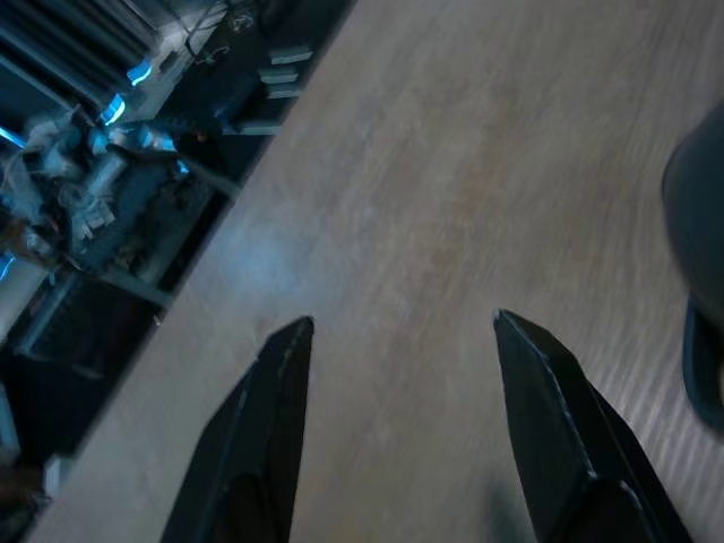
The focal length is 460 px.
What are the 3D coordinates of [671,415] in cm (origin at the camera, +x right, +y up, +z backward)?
(9.2, -4.3, -13.8)

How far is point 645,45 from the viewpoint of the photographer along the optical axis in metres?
0.206

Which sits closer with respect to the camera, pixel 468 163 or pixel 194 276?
pixel 468 163

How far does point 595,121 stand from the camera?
0.669 feet

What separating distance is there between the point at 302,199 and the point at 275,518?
25.5cm

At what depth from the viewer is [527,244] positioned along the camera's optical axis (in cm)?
19.5

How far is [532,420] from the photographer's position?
0.271 feet

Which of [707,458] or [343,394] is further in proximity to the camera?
[343,394]

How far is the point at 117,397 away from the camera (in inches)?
13.09

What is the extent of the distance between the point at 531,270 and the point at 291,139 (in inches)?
9.34

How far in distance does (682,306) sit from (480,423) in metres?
0.079

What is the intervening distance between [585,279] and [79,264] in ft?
4.540

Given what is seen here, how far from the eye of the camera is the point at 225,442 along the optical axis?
0.225ft

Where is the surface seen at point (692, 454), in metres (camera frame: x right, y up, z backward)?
(0.093, -0.052, -0.131)

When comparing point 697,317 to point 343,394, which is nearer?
point 697,317

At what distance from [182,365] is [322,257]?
12.2 centimetres

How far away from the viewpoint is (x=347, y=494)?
188 mm

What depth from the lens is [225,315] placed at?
300 millimetres

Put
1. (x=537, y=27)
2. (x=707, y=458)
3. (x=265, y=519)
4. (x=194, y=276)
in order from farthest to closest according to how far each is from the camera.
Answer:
(x=194, y=276), (x=537, y=27), (x=707, y=458), (x=265, y=519)

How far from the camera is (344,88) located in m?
0.347

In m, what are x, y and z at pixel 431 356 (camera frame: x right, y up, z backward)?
(0.028, -0.036, -0.197)

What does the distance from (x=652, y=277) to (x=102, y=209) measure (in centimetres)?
140.9

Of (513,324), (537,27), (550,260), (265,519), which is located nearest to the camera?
(265,519)
